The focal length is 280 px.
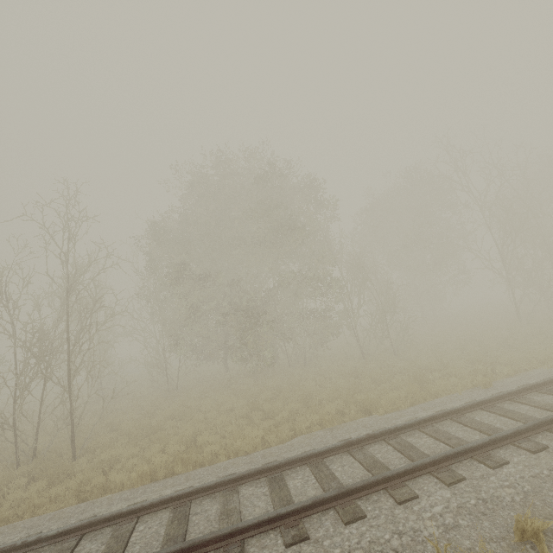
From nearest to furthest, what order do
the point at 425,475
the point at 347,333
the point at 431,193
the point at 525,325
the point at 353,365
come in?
the point at 425,475 < the point at 353,365 < the point at 525,325 < the point at 431,193 < the point at 347,333

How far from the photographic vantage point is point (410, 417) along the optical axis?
774cm

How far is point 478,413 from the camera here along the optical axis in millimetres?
7281

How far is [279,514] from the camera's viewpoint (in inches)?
183

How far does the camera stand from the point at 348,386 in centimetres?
1231

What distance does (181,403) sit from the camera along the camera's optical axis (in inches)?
570

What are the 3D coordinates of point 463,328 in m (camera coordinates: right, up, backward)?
(14.66, -4.10, -21.67)

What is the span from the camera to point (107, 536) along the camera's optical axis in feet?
17.1

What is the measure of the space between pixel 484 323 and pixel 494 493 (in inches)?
901

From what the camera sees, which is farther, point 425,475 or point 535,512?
point 425,475

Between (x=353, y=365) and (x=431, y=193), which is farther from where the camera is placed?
(x=431, y=193)

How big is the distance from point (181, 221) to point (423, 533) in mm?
20340

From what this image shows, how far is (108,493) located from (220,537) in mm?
5225

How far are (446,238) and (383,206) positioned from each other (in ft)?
23.2

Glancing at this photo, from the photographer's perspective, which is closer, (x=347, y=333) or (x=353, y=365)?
(x=353, y=365)

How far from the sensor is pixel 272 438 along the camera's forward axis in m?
8.77

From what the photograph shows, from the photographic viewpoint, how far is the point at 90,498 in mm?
7523

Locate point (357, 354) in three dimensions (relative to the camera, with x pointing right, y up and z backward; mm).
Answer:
(5926, -5736, -20281)

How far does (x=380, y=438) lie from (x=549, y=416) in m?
3.62

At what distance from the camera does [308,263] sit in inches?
786

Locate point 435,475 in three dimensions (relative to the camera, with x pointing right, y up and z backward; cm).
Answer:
(295, -370, -514)

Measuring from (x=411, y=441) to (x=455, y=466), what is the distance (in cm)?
122

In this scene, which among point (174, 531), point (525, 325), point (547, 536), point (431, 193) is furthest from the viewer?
point (431, 193)
